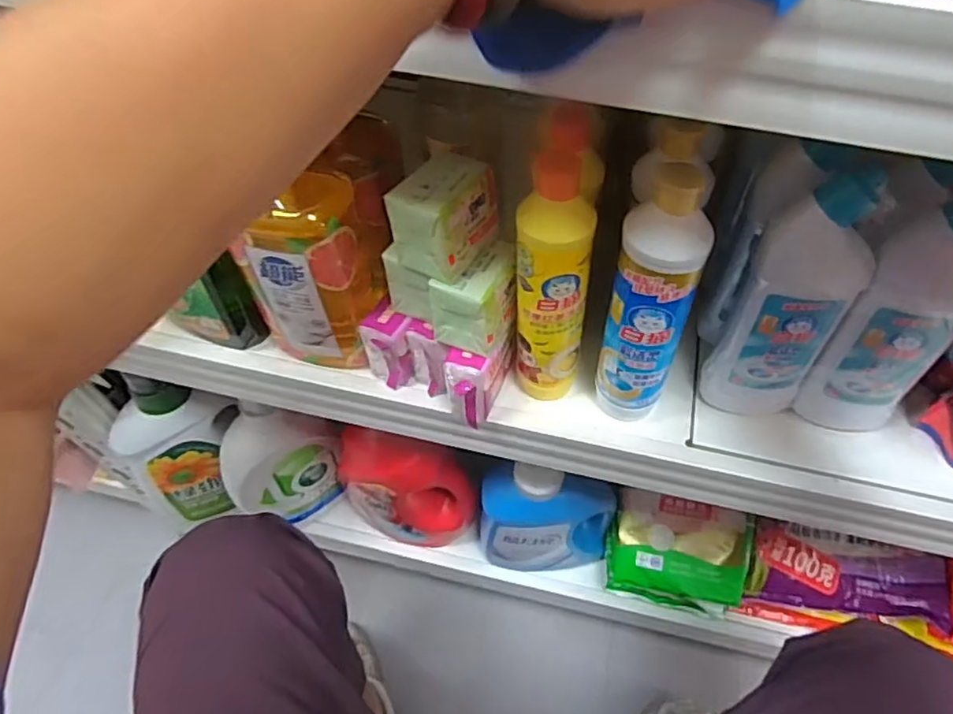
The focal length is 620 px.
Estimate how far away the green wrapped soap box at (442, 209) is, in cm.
45.3
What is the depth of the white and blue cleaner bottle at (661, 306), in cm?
45.9
